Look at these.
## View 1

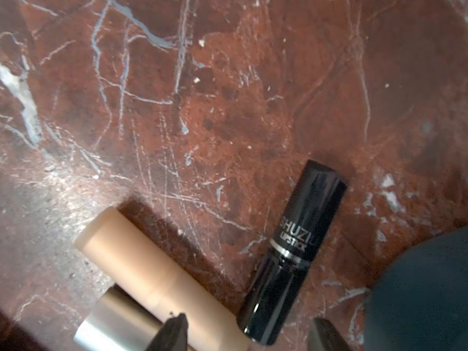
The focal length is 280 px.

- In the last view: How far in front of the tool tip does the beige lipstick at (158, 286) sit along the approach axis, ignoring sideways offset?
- 1 inch
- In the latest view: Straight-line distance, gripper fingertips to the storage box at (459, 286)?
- 3 inches
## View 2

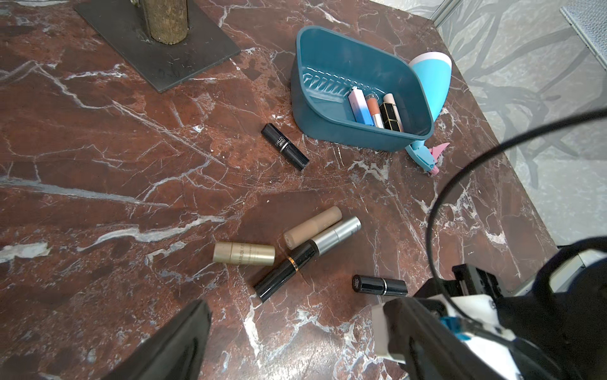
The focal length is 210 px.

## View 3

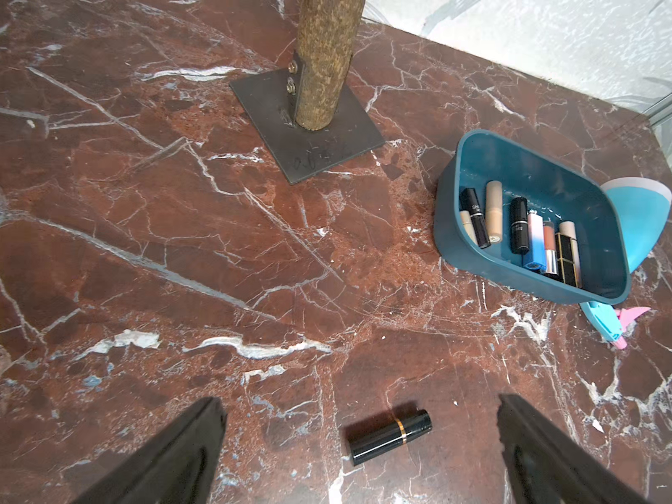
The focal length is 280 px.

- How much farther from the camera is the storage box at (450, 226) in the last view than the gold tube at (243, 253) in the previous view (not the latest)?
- 3 inches
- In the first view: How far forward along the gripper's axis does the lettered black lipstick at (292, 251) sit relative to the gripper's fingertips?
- 1 inch
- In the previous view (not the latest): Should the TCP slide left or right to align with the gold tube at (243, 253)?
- left
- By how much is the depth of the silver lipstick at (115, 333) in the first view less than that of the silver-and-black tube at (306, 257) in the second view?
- 5 inches
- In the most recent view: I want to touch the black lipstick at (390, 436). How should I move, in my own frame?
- right 1 inch, down 6 inches and forward 3 inches
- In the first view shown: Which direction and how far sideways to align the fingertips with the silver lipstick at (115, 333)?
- left 2 inches
